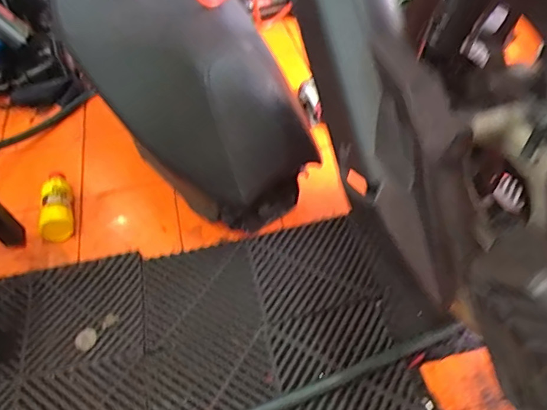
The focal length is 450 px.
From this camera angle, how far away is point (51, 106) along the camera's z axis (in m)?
1.15

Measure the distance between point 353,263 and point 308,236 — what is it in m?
0.10

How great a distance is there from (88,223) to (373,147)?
0.64 m

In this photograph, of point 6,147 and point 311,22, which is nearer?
point 311,22

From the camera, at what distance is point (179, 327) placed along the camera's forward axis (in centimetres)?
76.1

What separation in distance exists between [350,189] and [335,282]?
0.905ft

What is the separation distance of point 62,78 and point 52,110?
0.10 m

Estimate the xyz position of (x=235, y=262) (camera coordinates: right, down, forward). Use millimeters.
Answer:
(-71, 105, 836)

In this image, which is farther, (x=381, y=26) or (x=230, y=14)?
(x=230, y=14)

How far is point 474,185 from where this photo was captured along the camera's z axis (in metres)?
0.62

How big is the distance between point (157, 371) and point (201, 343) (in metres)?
0.08

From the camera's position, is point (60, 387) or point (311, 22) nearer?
point (311, 22)

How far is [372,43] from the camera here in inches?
17.66

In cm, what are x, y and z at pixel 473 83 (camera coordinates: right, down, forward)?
(25.7, -15.6, 58.1)

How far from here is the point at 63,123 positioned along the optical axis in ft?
3.64

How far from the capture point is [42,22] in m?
1.17

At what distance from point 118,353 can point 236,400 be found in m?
0.20

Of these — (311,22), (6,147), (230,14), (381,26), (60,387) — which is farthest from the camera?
(6,147)

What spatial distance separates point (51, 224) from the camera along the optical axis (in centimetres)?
84.7

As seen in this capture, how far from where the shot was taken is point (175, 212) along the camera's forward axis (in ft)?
3.03

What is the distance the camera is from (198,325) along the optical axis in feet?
2.51

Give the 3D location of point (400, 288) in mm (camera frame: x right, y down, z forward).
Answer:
(219, 143, 780)

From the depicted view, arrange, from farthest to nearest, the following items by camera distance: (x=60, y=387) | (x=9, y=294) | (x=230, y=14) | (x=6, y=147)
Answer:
(x=6, y=147)
(x=230, y=14)
(x=9, y=294)
(x=60, y=387)
